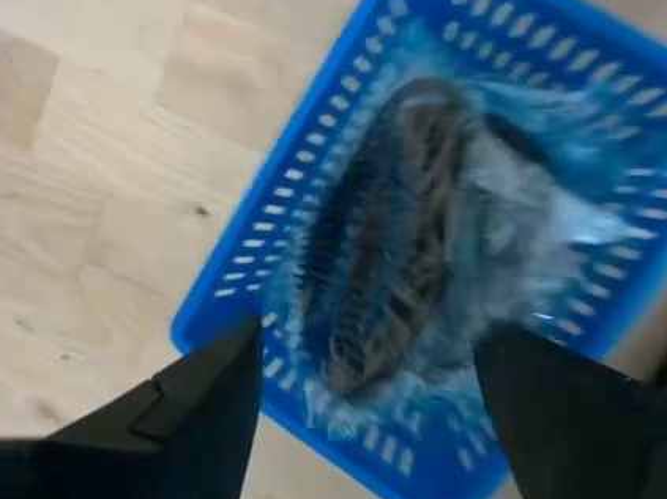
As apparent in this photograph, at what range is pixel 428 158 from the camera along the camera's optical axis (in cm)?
18.0

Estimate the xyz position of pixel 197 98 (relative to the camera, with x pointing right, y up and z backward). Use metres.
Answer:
(-0.065, 0.073, -0.246)

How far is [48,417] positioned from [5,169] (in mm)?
135

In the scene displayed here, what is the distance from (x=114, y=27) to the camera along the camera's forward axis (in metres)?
0.253

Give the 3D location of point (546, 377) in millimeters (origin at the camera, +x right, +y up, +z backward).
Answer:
(33, -20, -79)

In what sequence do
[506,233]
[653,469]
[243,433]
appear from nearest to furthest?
[653,469]
[243,433]
[506,233]

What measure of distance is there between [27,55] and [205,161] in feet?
0.379

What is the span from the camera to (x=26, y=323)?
268 millimetres

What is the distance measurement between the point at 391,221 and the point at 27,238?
20.0cm

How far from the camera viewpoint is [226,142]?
244 millimetres

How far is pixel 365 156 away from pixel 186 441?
13.8 cm

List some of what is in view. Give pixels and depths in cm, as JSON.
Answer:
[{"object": "wrapped packet", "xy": [387, 232], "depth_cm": 18.4}]

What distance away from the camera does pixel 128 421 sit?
62 mm

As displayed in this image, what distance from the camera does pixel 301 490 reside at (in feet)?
0.804

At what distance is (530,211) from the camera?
0.179m

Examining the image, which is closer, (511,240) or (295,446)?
(511,240)

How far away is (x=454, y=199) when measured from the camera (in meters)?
0.179

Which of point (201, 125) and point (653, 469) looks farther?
point (201, 125)
